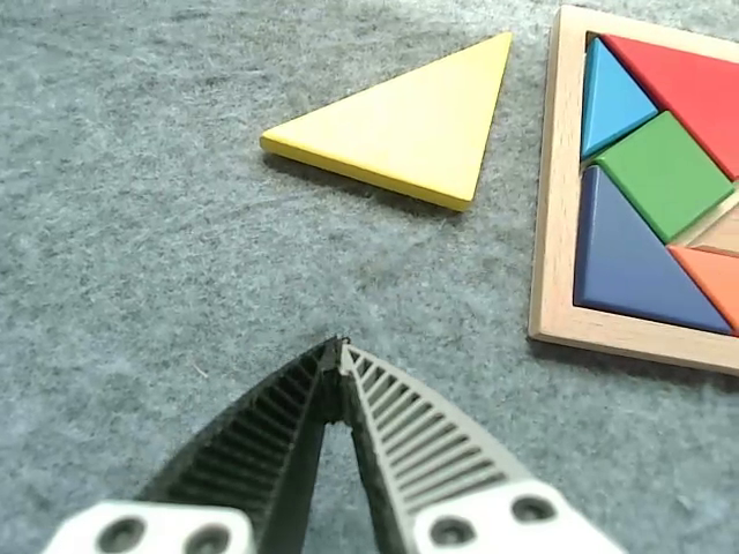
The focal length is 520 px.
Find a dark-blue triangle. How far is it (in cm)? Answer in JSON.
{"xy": [627, 274], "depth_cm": 15.8}
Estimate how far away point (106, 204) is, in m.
0.157
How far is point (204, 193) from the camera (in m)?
0.161
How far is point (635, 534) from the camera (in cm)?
14.7
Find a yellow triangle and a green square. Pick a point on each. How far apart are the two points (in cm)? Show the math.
Yellow triangle: pixel (409, 135), depth ≈ 16.3 cm
Green square: pixel (658, 166), depth ≈ 16.9 cm
Offset in the image plane ≈ 8.1 cm
Depth offset = 16.9 − 16.3 = 0.6 cm
Total distance = √(offset in the image plane² + depth offset²) = √(8.1² + 0.6²) = 8.1 cm
